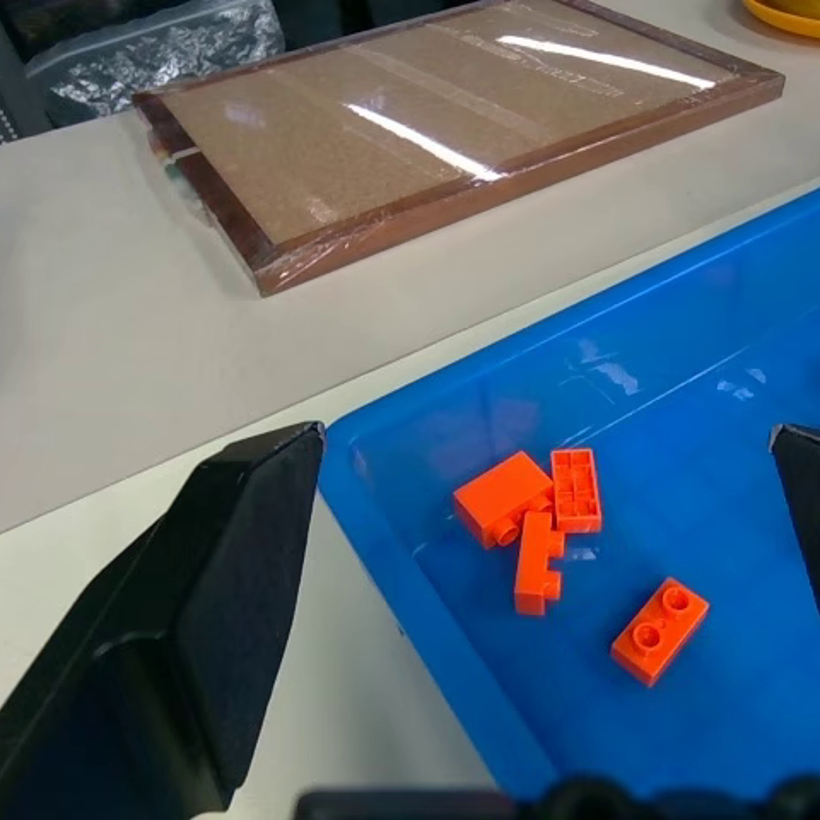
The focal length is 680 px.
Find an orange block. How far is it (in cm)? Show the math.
Pixel: (675, 610)
Endpoints: (627, 671), (689, 591)
Apparent span = √((689 − 627)² + (671 − 591)²) = 101 px
Actual span ≈ 2.9 cm
Depth = focal length × actual span ÷ apparent span = 680 × 2.9 ÷ 101 = 19.5 cm
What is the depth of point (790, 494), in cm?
9.8
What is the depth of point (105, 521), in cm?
24.2
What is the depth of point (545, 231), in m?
0.349
